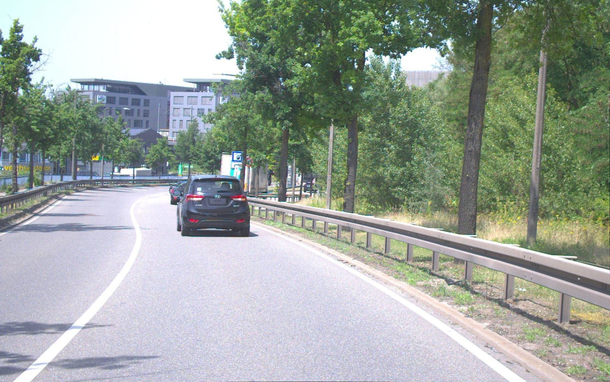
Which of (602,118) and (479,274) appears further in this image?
(602,118)

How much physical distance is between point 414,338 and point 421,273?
6090 mm

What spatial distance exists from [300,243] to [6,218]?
1178cm

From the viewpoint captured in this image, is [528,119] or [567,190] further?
[528,119]

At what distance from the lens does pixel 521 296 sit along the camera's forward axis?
41.8 feet

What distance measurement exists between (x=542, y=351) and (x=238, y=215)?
18336 mm

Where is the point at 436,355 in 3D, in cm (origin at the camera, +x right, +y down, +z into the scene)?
(115, 144, 940)

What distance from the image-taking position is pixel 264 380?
8.11m

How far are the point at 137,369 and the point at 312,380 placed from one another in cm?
146

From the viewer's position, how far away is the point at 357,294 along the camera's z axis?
14106 mm

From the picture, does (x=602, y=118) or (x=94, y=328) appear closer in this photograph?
(x=94, y=328)

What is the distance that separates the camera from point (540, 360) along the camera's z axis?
881 centimetres

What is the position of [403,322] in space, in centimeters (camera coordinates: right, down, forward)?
(106, 141, 1149)

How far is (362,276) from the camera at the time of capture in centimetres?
1681

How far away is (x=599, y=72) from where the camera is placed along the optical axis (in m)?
44.1

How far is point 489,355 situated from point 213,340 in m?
2.60

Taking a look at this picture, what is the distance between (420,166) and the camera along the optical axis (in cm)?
4588

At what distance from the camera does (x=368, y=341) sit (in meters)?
10.2

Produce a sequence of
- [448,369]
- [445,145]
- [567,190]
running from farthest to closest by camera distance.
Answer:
[445,145], [567,190], [448,369]

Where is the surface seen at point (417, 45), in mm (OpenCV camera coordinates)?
(3027, -3687, 28688)

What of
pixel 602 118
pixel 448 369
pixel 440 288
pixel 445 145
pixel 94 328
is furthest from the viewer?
pixel 445 145

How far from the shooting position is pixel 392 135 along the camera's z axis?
4775 cm

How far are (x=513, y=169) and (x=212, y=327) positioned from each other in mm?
29011
